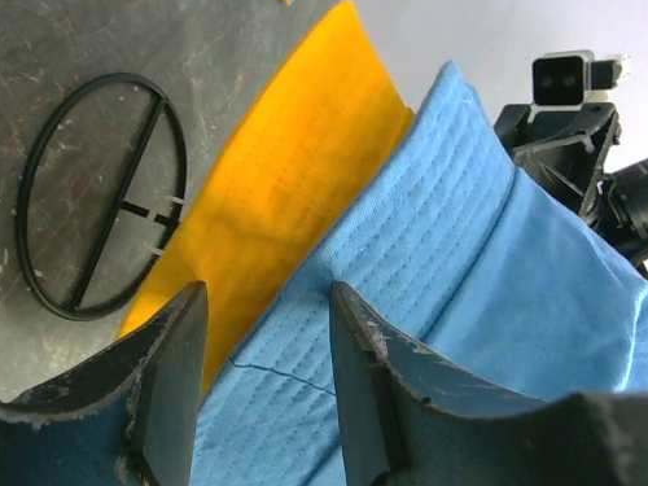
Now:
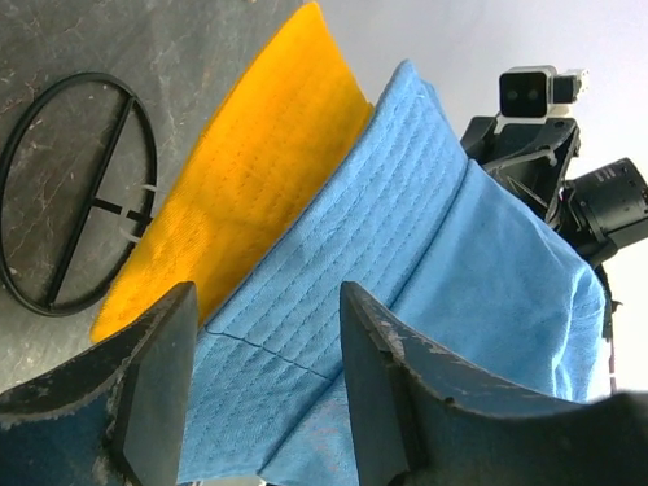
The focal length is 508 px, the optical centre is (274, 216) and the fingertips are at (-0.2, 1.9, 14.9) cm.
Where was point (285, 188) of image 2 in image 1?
[316, 201]
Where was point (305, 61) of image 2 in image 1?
[339, 63]
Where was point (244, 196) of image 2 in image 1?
[271, 210]
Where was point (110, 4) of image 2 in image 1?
[143, 4]
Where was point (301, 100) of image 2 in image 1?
[334, 105]
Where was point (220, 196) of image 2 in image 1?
[246, 210]
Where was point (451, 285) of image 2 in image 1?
[498, 307]
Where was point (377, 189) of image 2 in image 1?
[416, 203]
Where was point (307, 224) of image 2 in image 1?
[336, 241]
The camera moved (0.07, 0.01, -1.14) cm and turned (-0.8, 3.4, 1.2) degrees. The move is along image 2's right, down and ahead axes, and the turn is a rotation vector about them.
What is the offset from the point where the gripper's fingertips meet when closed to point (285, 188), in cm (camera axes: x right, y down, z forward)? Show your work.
Same point in image 1: (316, 201)
Lens distortion: small
Without the rotation = (316, 201) rotated by (0.8, -3.4, -1.2) degrees = (285, 193)
Shift in y = 193 - 188 = 5 px, too small to triangulate
Estimated depth ≈ 18.1 cm
Right of the camera = (x - centre x) × depth / focal length = (285 - 274) × 18.1 / 508 = 0.4 cm
Down from the camera = (y - centre y) × depth / focal length = (188 - 216) × 18.1 / 508 = -1.0 cm
Offset = (right, down, depth) - fingertips = (0.4, -1.0, 18.1) - (-0.2, 1.9, 14.9) = (0.6, -2.9, 3.2) cm
Would closing now pinch that exact spot? no
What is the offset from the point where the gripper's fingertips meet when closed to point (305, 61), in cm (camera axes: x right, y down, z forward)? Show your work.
Same point in image 1: (339, 63)
Lens distortion: small
Without the rotation = (339, 63) rotated by (0.8, -3.4, -1.2) degrees = (305, 55)
Shift in y = 55 - 61 = -6 px, too small to triangulate
Estimated depth ≈ 18.6 cm
Right of the camera = (x - centre x) × depth / focal length = (305 - 274) × 18.6 / 508 = 1.1 cm
Down from the camera = (y - centre y) × depth / focal length = (61 - 216) × 18.6 / 508 = -5.7 cm
Offset = (right, down, depth) - fingertips = (1.1, -5.7, 18.6) - (-0.2, 1.9, 14.9) = (1.3, -7.6, 3.7) cm
Would closing now pinch that exact spot? no
